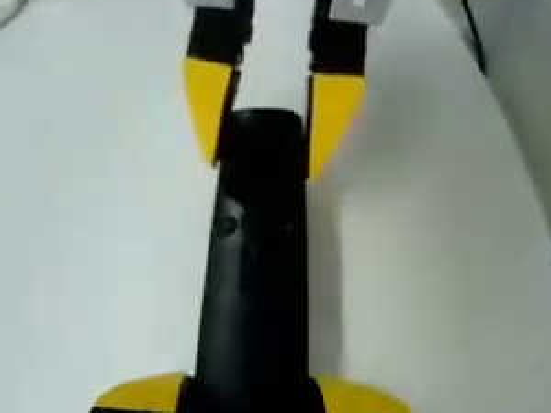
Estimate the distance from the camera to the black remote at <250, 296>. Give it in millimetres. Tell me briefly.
It's 128 mm away.
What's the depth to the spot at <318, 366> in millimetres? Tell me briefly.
Approximately 153 mm.
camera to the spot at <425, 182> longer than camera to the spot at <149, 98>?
no
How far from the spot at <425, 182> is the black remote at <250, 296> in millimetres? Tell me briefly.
It's about 123 mm.
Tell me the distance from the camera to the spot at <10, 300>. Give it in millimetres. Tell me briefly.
The depth is 177 mm.
